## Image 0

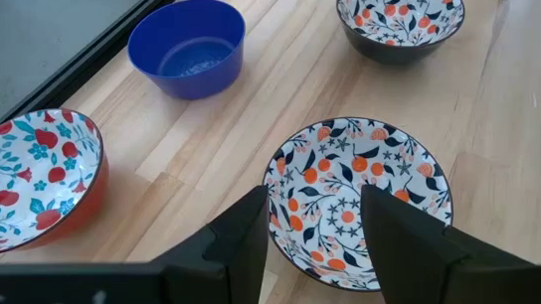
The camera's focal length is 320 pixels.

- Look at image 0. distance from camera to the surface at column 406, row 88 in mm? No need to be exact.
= 314
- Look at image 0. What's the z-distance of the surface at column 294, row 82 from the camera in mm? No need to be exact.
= 335
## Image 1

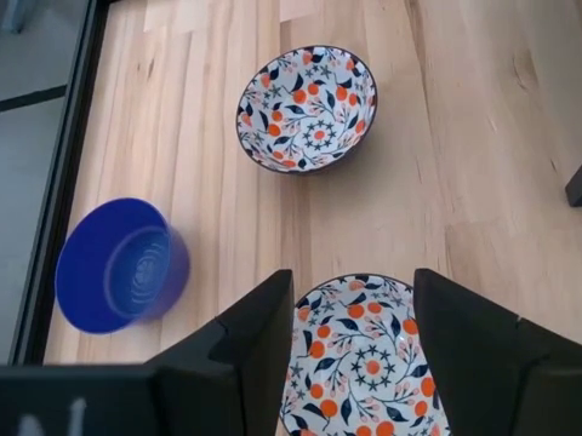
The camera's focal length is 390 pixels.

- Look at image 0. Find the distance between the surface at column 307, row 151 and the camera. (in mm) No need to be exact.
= 243
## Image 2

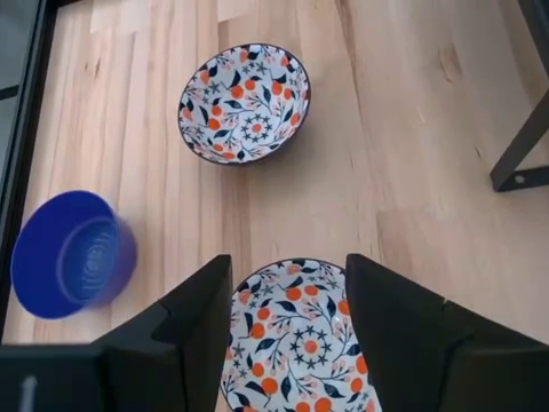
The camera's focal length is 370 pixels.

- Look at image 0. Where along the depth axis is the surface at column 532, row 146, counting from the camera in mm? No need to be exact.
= 266
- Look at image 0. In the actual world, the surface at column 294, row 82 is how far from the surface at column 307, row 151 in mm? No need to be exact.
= 117
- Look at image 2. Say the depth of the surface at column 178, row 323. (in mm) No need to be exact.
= 65
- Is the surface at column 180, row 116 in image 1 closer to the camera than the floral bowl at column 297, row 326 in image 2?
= no
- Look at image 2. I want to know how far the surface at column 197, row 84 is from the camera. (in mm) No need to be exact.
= 344
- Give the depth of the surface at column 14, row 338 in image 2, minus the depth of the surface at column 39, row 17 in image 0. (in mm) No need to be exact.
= -1628
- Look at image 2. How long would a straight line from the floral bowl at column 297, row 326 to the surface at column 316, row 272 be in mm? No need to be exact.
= 54
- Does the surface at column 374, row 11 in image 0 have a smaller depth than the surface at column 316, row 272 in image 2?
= no
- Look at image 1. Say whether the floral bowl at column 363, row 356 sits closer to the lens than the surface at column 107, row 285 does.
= yes
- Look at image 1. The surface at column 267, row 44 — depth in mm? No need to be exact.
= 431
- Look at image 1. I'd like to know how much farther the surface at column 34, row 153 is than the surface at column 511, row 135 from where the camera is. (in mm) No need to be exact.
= 1598
